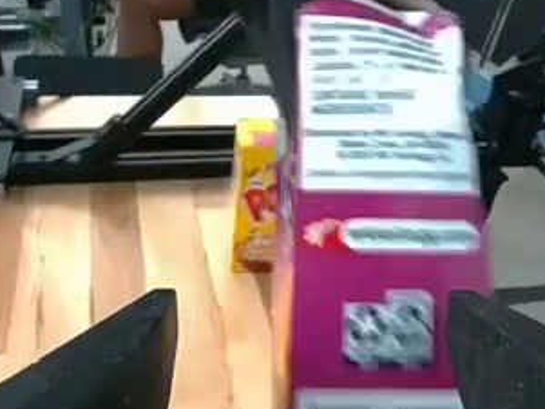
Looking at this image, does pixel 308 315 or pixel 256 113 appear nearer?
pixel 308 315

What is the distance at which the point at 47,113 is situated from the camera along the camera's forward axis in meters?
0.654

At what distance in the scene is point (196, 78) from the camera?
1.785 feet

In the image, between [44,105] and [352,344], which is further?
[44,105]

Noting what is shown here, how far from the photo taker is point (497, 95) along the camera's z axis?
2.257ft

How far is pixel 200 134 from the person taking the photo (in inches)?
25.26

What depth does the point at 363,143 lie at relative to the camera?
0.115 metres

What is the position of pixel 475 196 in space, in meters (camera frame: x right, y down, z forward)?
(0.039, -0.002, 0.114)

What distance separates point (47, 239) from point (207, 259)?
0.138 meters

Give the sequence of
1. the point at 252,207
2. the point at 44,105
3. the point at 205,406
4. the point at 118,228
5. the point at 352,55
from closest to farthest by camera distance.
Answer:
the point at 352,55 → the point at 205,406 → the point at 252,207 → the point at 118,228 → the point at 44,105

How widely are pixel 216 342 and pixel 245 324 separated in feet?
0.092

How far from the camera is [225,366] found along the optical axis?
0.412m

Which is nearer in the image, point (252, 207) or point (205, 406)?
point (205, 406)

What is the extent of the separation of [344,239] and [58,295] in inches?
15.19

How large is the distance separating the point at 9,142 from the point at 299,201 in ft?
1.716

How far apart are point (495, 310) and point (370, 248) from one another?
0.026 meters

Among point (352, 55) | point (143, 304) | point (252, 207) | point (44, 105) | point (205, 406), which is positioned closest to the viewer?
point (143, 304)

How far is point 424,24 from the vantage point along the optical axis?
0.406 feet

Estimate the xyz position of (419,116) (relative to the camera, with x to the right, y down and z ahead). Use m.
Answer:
(0.029, -0.017, 0.116)

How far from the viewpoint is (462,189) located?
11.3cm

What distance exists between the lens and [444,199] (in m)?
0.113

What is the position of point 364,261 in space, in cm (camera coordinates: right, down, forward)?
(1.8, 1.1, 11.3)

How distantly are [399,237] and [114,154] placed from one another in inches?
19.80
